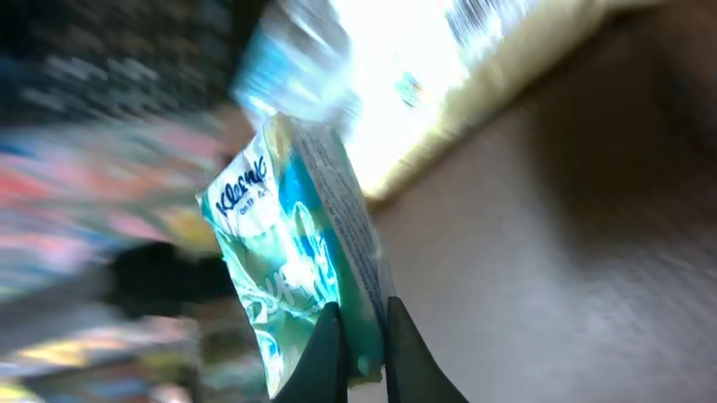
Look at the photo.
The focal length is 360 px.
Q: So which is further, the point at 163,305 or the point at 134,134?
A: the point at 134,134
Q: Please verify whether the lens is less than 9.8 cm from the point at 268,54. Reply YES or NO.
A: NO
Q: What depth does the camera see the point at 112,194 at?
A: about 101.4 cm
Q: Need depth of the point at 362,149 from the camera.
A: about 18.7 cm
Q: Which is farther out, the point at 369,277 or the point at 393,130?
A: the point at 393,130
